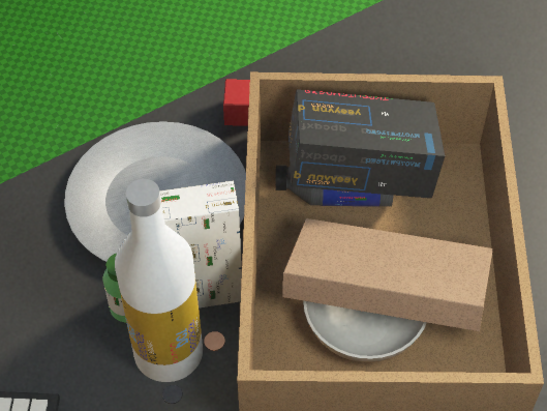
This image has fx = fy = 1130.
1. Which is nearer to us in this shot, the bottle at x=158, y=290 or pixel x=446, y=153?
That's the bottle at x=158, y=290.
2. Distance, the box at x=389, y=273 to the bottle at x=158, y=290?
I get 25 centimetres.
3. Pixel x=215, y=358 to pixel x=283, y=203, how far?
Around 22 centimetres, point to point.
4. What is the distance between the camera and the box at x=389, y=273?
Around 118 centimetres.
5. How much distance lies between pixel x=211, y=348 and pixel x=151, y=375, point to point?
Somewhere around 7 centimetres.
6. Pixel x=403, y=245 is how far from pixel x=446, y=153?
The distance is about 23 centimetres.
